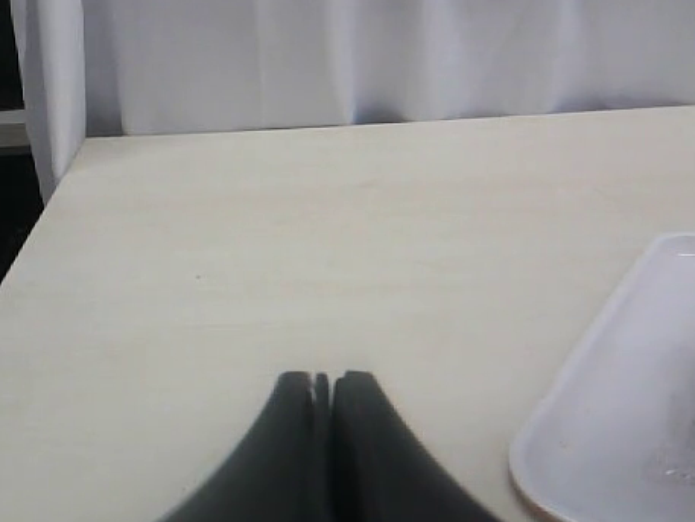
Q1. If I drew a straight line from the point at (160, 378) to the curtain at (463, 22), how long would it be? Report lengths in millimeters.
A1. 403

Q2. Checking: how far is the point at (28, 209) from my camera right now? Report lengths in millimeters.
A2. 839

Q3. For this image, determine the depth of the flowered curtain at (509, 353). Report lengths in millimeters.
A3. flowered curtain not visible

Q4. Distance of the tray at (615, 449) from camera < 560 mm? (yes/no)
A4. yes

